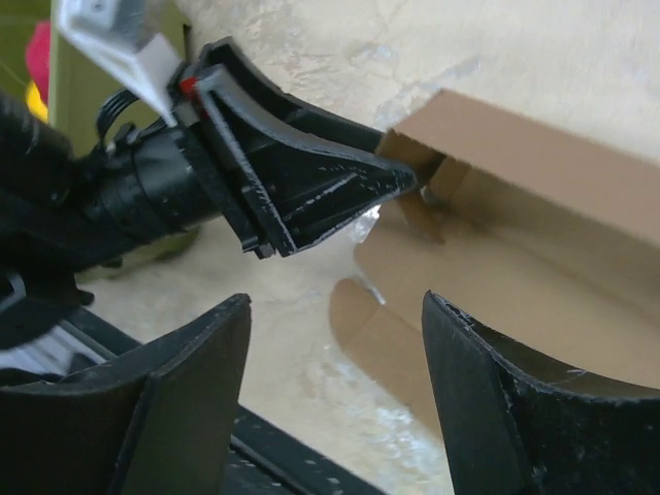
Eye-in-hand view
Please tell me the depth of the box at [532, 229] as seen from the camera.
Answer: 10.8 inches
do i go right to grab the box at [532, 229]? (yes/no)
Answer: Yes
